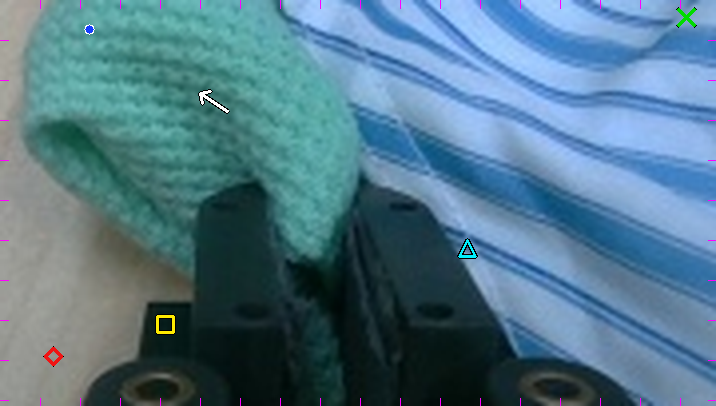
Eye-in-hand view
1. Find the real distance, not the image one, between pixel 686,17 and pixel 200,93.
Estimated: 6.9 cm.
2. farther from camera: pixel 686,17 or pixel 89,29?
Pixel 686,17.
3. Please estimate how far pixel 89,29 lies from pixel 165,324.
About 3.5 cm, straight-line.
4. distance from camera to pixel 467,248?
Estimated at 10.6 cm.
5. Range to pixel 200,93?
Its depth is about 9.5 cm.
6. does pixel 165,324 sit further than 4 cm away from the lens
Yes.
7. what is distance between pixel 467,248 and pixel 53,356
That's roughly 5.4 cm.
